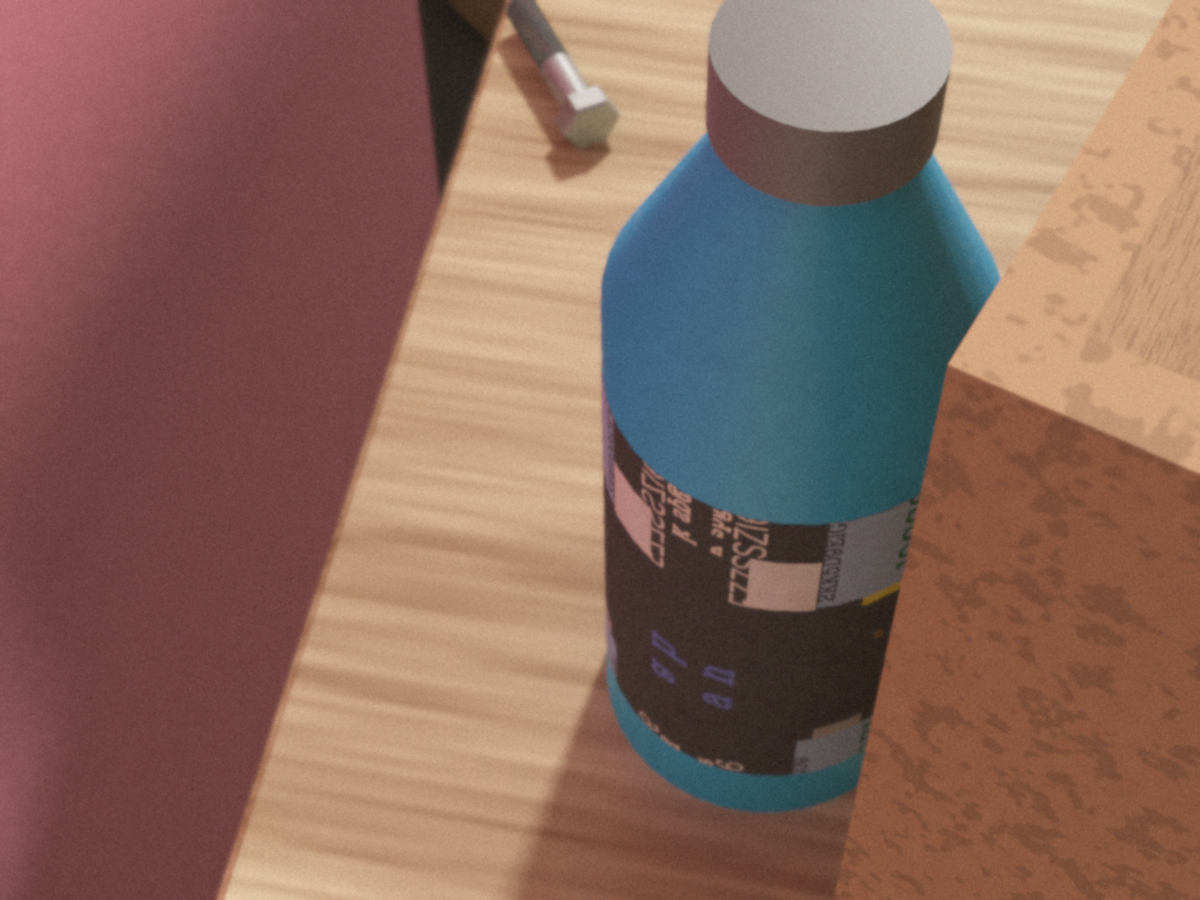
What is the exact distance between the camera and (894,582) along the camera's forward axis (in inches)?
11.84

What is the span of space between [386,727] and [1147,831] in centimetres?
21.7

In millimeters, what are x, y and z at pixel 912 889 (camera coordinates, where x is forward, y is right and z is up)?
(202, 32, -45)

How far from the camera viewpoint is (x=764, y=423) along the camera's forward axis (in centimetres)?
26.5

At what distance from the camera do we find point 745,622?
304 millimetres

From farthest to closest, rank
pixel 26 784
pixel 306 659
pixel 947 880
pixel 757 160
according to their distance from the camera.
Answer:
pixel 26 784 → pixel 306 659 → pixel 757 160 → pixel 947 880

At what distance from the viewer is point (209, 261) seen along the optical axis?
485mm

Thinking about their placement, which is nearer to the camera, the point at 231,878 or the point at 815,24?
the point at 815,24

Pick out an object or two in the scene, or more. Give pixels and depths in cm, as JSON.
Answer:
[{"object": "bolt", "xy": [564, 79], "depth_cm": 45.1}]

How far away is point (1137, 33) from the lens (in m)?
0.472

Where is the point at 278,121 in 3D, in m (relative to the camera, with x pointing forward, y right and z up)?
(0.523, -0.085, 0.086)

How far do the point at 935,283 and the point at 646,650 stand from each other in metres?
0.094

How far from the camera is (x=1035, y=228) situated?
0.145m

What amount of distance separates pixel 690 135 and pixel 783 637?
180 millimetres

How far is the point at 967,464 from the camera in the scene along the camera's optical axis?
0.145 metres

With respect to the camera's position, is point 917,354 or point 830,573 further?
point 830,573

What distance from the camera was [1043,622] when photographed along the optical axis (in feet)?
0.506

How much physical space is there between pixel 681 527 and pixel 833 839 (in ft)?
0.297
